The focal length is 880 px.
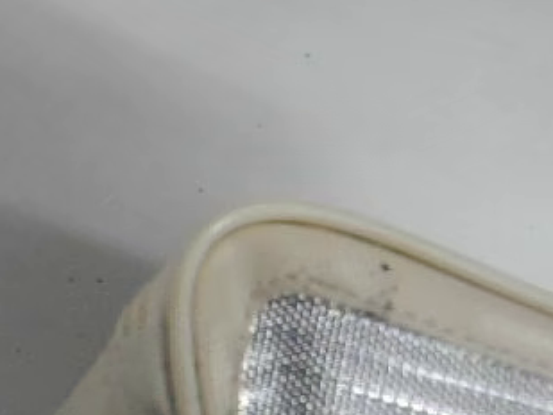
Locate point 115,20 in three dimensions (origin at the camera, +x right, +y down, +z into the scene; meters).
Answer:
(-0.056, -0.065, 0.308)

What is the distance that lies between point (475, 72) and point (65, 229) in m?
0.18

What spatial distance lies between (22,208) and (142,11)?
90 mm

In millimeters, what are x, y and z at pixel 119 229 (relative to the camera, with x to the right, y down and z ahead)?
(-50, 7, 274)

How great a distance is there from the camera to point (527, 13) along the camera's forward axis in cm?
39.0

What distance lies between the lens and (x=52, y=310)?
0.837 ft

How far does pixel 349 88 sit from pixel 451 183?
51 millimetres

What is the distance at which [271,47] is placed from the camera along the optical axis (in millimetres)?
329

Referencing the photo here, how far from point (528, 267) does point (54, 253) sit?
0.17 meters

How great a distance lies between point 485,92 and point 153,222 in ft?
0.50

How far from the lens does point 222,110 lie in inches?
12.17

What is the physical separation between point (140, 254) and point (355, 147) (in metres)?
0.09

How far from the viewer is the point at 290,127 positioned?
1.040 ft

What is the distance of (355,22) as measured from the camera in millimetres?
350

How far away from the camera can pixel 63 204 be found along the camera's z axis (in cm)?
27.1

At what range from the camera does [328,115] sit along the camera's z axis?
32.6cm

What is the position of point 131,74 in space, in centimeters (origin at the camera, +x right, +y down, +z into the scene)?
(-5.0, -4.6, 30.1)

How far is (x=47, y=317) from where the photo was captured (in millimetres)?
254
